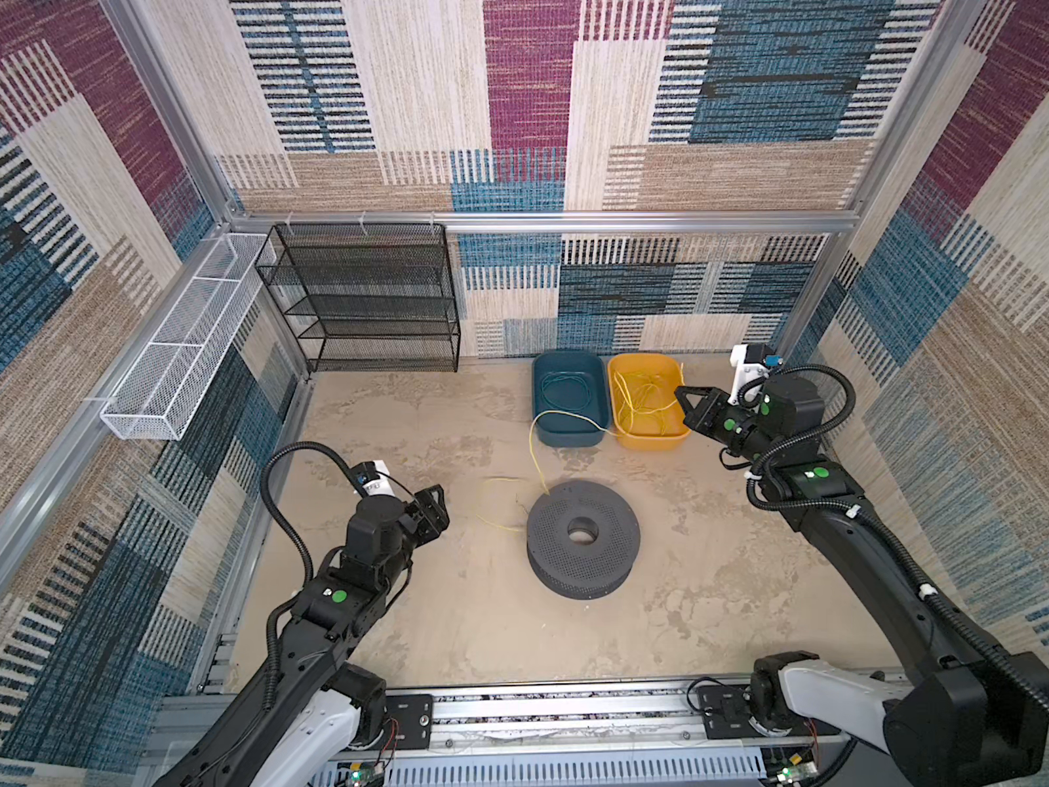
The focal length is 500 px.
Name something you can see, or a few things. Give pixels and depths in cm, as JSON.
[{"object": "dark grey spool", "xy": [583, 537], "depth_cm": 92.6}, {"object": "black wire shelf rack", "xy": [351, 296], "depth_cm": 112.2}, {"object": "aluminium base rail", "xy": [606, 734], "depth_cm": 73.3}]
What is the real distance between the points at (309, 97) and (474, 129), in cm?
26.7
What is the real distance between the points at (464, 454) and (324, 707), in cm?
53.0
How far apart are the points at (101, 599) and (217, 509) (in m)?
0.253
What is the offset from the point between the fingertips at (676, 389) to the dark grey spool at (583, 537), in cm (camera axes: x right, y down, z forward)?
-13.0, 27.0, 14.0
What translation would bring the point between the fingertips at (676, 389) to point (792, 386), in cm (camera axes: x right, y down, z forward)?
8.0, 0.4, -19.1
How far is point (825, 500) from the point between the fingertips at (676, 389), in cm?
29.2
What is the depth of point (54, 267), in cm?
60.6
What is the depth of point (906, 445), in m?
0.877
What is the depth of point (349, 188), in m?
0.928
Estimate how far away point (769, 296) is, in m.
1.160
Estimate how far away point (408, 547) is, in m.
0.673
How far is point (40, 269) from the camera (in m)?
0.589
